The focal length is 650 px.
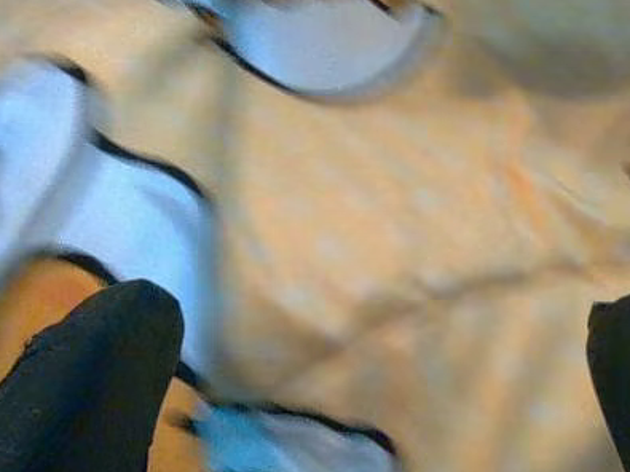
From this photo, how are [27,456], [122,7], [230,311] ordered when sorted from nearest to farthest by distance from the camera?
[27,456], [230,311], [122,7]

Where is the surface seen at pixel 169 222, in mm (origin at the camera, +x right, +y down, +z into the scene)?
(-54, -5, 247)

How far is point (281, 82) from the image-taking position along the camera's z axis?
0.969 ft

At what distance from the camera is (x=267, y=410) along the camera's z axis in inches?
9.49

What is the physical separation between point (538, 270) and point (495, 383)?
45 millimetres

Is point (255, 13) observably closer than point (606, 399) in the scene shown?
No

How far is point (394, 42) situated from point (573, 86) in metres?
0.085

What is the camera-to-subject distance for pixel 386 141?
0.887ft

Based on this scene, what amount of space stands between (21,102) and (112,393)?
0.728 ft

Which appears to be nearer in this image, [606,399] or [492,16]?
[606,399]

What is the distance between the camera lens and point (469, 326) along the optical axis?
0.768 ft

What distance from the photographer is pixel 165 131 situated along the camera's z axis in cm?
26.6

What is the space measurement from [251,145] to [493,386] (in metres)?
0.133

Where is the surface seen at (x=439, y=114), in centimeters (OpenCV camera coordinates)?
(5.3, -5.1, 28.0)

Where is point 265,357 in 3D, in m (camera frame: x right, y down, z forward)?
(-0.018, 0.045, 0.234)

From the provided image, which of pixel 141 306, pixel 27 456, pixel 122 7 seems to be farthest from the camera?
pixel 122 7

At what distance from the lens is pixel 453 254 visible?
0.240 metres

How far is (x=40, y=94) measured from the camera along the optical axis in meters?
0.266

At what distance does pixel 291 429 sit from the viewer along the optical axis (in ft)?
0.790

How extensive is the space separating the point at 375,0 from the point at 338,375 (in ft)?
0.669

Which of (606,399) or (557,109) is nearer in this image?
(606,399)

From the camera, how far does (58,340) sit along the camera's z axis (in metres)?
0.080

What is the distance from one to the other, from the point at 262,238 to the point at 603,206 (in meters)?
0.131
